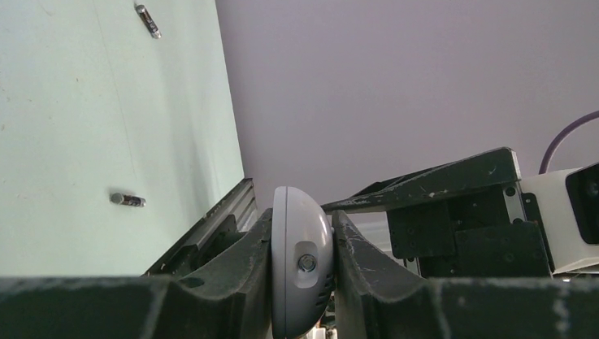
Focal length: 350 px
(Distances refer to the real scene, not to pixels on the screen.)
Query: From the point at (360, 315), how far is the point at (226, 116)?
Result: 69.0 centimetres.
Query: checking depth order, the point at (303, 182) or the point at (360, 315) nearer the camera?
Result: The point at (360, 315).
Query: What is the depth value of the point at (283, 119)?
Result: 81.1 centimetres.
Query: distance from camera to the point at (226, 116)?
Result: 72.3 centimetres.
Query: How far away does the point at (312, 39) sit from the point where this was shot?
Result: 77.0 centimetres.
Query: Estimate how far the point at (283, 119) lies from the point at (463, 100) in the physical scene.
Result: 40.5 centimetres.
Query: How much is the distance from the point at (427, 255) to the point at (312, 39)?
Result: 64.0 centimetres.
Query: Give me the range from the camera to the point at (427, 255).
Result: 23.3 centimetres.
